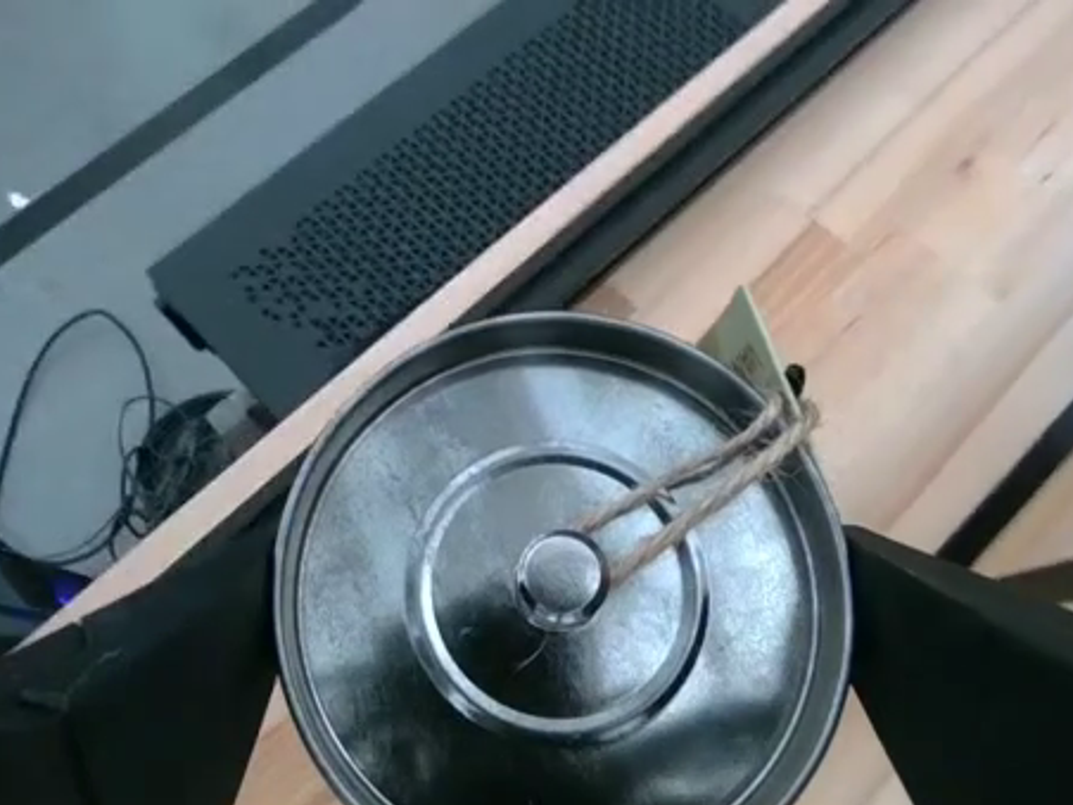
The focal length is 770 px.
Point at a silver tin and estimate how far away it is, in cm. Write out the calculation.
Pixel: (542, 711)
Edge pixels: (276, 582), (846, 582)
Size in the image = 846 - 276 = 570 px
Actual size: about 7.3 cm
Distance from the camera = focal length * actual size / size in the image = 770 * 7.3 / 570 = 9.9 cm
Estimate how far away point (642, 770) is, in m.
0.094
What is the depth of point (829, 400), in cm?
27.4
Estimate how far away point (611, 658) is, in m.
0.096
